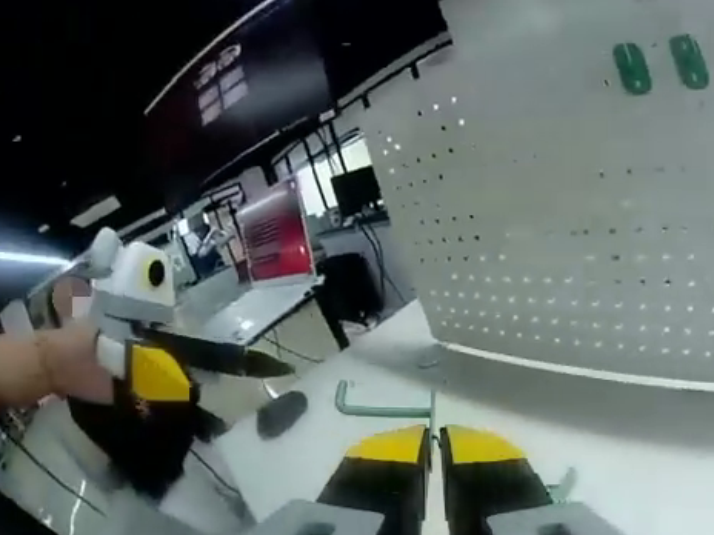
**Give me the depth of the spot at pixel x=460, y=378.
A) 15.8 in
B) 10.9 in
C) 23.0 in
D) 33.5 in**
A

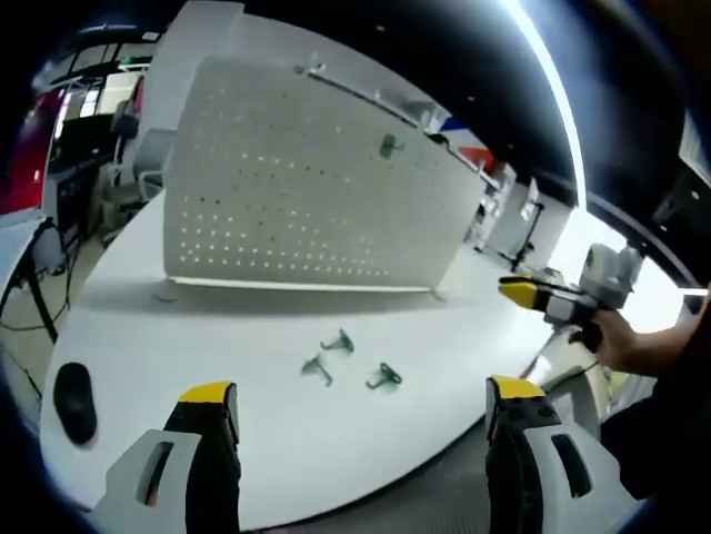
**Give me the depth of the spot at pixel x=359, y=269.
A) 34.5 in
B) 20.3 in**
B

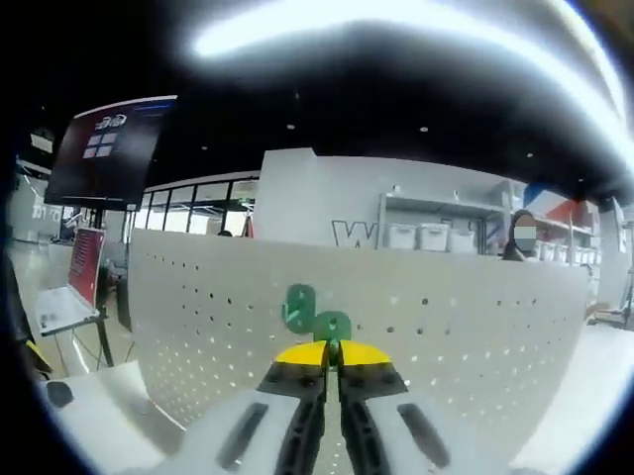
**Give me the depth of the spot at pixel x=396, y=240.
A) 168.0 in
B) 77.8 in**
B

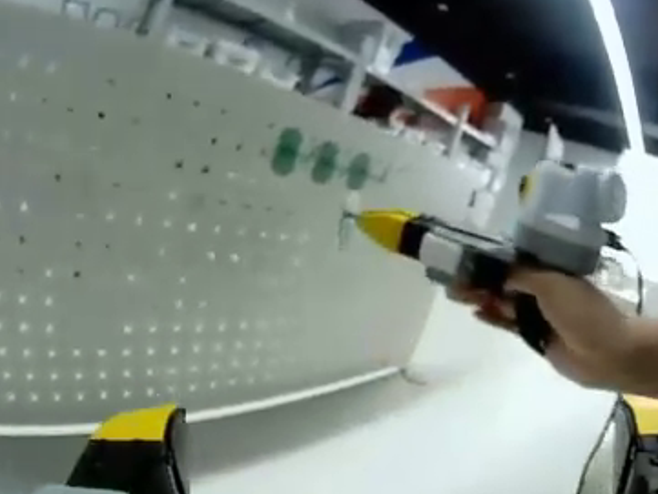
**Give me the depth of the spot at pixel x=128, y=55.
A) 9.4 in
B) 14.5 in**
A

